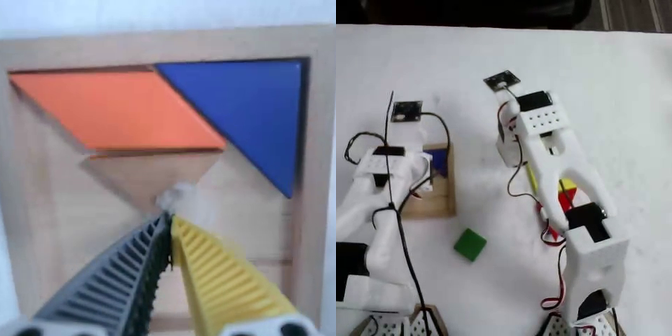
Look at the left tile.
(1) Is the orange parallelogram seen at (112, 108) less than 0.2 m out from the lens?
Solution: Yes
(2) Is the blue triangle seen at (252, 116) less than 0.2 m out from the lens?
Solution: Yes
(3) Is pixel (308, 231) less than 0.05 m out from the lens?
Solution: No
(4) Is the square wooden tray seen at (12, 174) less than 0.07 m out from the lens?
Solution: No
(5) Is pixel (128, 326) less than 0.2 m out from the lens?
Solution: Yes
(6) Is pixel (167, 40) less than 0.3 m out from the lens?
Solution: Yes
